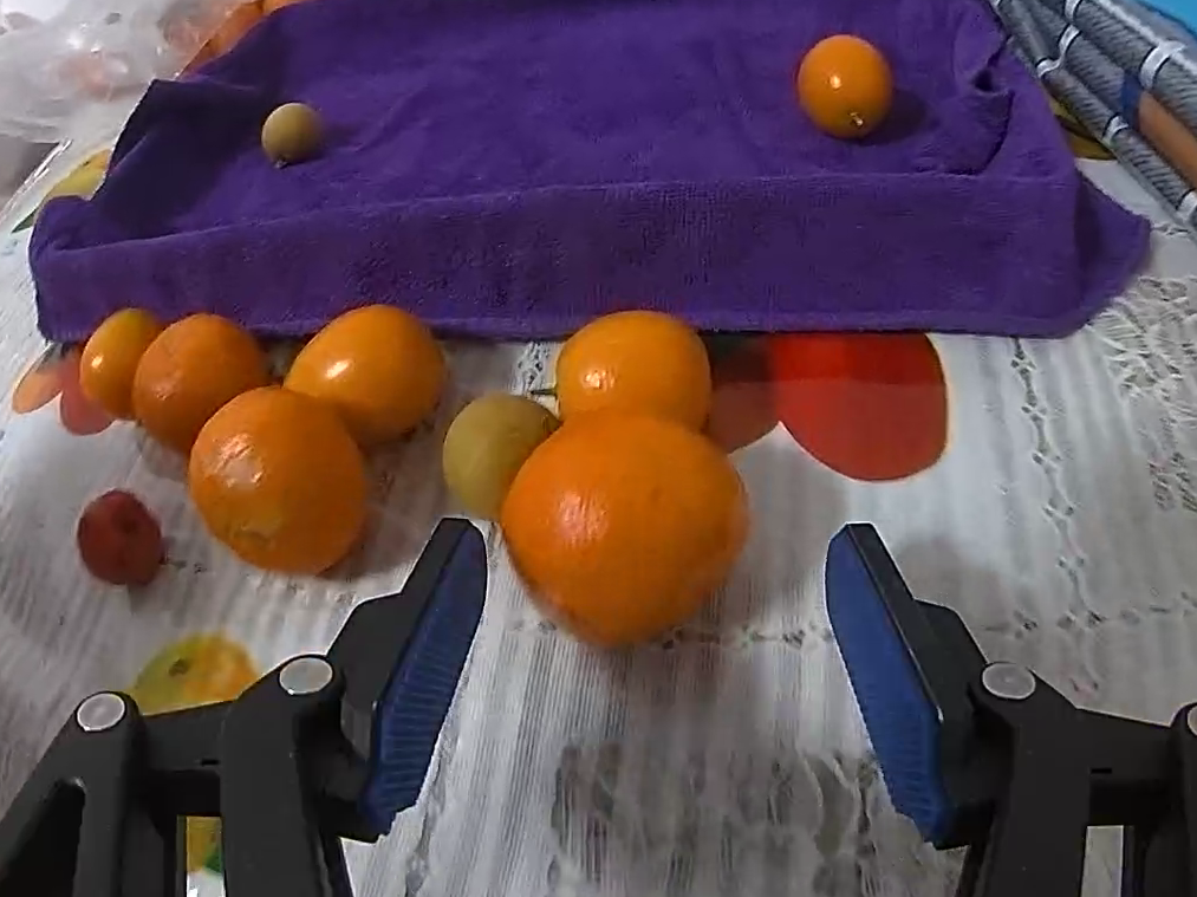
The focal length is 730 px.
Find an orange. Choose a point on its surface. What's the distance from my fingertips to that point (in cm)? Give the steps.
Where the fingertips would meet: at (659, 551), depth ≈ 12.9 cm
Orange: at (629, 515), depth ≈ 11.3 cm
Ahead = object depth - fingertip depth = 11.3 - 12.9 = -1.6 cm
Right of the fingertips ≈ -0.5 cm
Down from the fingertips ≈ -1.1 cm
Straight-line distance = √(ahead² + right² + down²) = √((-1.6)² + (-0.5)² + (-1.1)²) = 2.0 cm
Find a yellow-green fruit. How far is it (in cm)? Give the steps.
Location: (492, 435)
Opposite edges: (456, 496), (523, 396)
Span in pixels = √((523 - 456)² + (496 - 396)²) = 120 px
Physical span ≈ 2.5 cm
Depth = focal length × physical span / span in pixels = 730 × 2.5 / 120 = 15.2 cm
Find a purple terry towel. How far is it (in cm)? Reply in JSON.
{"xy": [564, 136], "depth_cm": 24.6}
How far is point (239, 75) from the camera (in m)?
0.295
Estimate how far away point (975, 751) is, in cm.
6.6
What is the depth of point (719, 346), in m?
0.179
